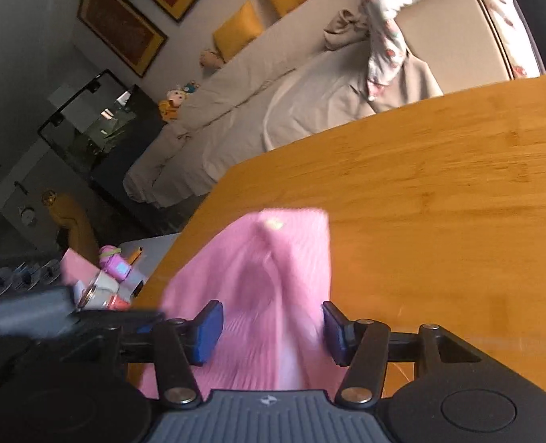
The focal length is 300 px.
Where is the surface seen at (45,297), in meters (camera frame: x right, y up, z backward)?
(-0.196, -0.063, -0.196)

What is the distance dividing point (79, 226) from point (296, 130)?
2048 millimetres

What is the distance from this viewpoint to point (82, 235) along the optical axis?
2112 mm

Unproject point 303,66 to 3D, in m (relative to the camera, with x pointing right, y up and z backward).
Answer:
(0.129, 0.651, -1.129)

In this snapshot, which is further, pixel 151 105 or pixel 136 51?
pixel 151 105

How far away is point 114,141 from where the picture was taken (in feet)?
8.407

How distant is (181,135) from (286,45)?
52.90 inches

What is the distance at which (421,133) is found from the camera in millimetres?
251

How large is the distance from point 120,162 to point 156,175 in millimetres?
473

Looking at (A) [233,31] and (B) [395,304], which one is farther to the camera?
(A) [233,31]

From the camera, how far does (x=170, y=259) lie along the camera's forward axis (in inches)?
18.25

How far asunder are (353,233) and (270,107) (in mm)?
980

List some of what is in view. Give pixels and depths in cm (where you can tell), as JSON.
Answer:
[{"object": "draped sofa", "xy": [265, 98]}, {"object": "pink ribbed garment", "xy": [265, 286]}, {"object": "wooden counter", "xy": [445, 190], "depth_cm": 18.9}]

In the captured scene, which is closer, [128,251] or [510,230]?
[510,230]

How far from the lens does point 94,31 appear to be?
2.107 m

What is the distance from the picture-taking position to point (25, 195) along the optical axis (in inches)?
132.32

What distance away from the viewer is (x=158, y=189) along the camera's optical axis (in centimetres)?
208.9

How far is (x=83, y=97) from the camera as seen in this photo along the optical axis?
2556mm
